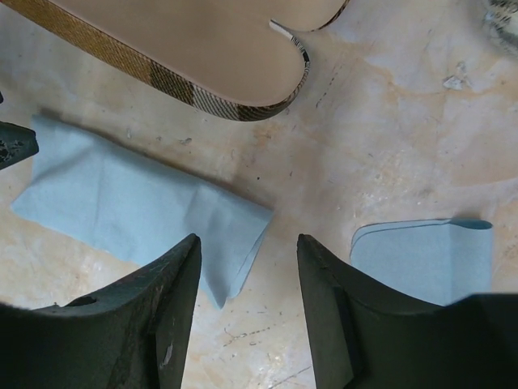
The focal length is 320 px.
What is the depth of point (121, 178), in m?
0.16
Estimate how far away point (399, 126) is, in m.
0.15
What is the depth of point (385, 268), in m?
0.16
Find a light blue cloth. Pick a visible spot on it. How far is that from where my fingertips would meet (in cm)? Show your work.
Where the fingertips would meet: pixel (250, 240), depth ~ 14.9 cm
Light blue cloth: pixel (110, 198), depth ~ 17.0 cm
Forward = object depth - fingertip depth = 17.0 - 14.9 = 2.1 cm
Right of the fingertips ~ -7.6 cm
Down from the fingertips ~ -2.0 cm
Straight-line distance = sqrt(forward**2 + right**2 + down**2) = sqrt(2.1**2 + (-7.6)**2 + (-2.0)**2) = 8.1 cm
